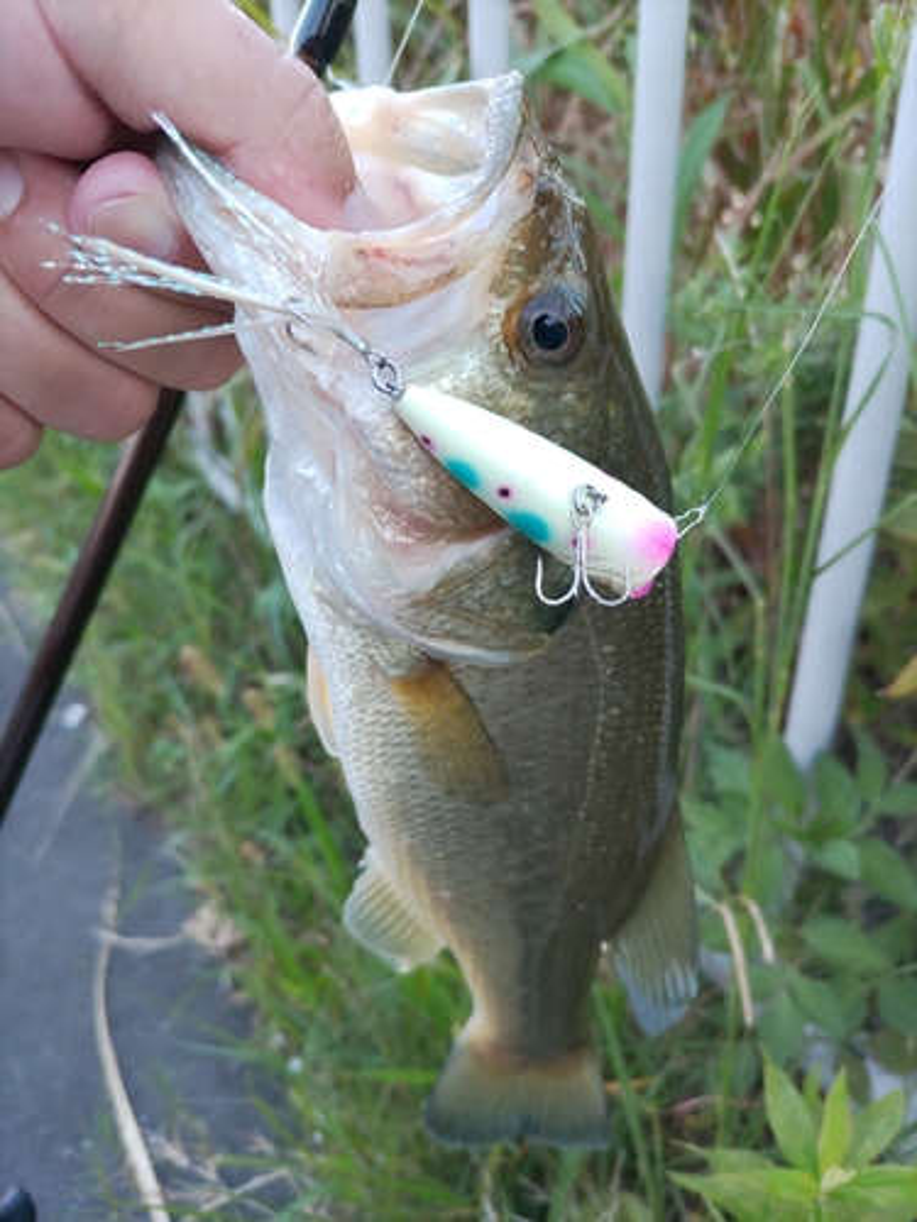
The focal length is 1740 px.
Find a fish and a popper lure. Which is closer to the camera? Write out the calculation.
Fish: at (451, 587), depth ≈ 36.6 cm
Popper lure: at (539, 490), depth ≈ 32.1 cm
Comparison: 32.1 < 36.6
Answer: popper lure
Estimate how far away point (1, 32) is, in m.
0.334
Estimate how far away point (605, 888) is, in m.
0.418
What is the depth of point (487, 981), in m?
0.439
